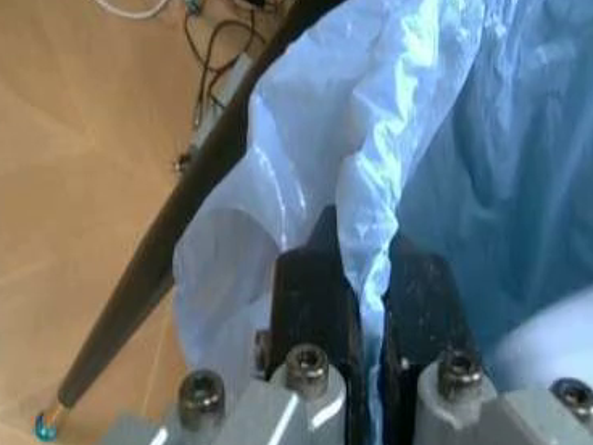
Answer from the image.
Query: Along the viewing direction, how far away is pixel (219, 326)? Tell me briefly.
Result: Estimated at 16.4 centimetres.
Query: does pixel (522, 194) exceed 40 centimetres in distance from the camera
Result: no
Query: If I'm looking through this camera, how far away is pixel (513, 57)? Answer in a sentence.
Result: That's 16.0 centimetres.
Query: If I'm looking through this camera, how far away is pixel (556, 105)? Tell me briefly.
Result: Around 17.5 centimetres.
Query: Depth estimate for pixel (543, 7), please. Tell me briefly.
Result: About 15.1 centimetres.
Query: From the camera's point of view, which is nearer: pixel (289, 123) or pixel (189, 2)? Tell me briefly.
Result: Closer: pixel (289, 123)
